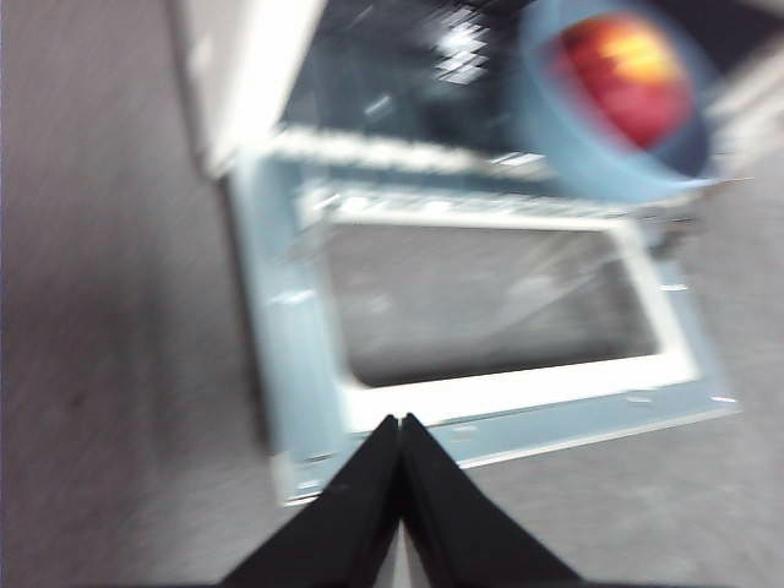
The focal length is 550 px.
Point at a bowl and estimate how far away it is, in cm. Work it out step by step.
Pixel: (545, 136)
Endpoints: (510, 101), (709, 101)
Apparent size = 709 − 510 = 199 px
Physical size ≈ 11.7 cm
Distance = focal length × physical size ÷ apparent size = 550 × 11.7 ÷ 199 = 32.3 cm
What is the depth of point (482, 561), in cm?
6.8
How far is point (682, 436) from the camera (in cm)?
38.7
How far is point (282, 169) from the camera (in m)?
0.285
